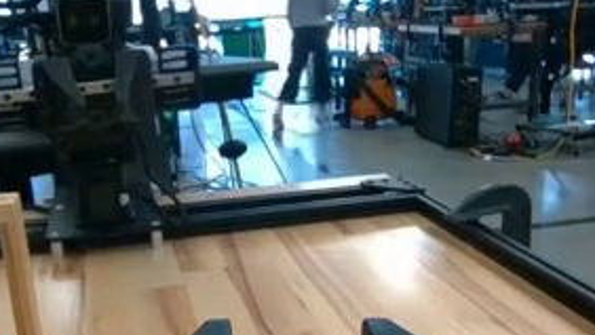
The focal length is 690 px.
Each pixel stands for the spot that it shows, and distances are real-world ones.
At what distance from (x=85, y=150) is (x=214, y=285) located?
210 mm

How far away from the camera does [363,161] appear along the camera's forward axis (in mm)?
4587

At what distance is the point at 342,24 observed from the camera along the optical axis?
17.852 ft

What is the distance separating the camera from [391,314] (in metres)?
0.561

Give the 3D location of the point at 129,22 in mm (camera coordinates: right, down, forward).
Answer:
(-147, -126, 600)

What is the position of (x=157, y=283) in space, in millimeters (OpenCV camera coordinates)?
(-133, 109, 633)

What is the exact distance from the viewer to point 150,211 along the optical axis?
0.762 metres

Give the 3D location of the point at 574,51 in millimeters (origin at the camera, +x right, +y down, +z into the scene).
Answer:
(1862, -772, 4891)

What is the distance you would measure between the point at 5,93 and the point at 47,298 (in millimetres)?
188

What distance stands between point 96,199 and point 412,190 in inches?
14.99

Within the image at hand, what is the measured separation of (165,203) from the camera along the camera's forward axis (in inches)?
32.10

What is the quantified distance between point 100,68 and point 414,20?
492.3 centimetres

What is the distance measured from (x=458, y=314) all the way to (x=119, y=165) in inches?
15.42

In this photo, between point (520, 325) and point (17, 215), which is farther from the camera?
point (520, 325)

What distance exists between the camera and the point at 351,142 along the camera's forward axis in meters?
5.156

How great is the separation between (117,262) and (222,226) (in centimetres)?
13.6

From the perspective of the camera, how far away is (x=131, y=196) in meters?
0.773

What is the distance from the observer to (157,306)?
0.585 m

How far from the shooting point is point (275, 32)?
532.8cm
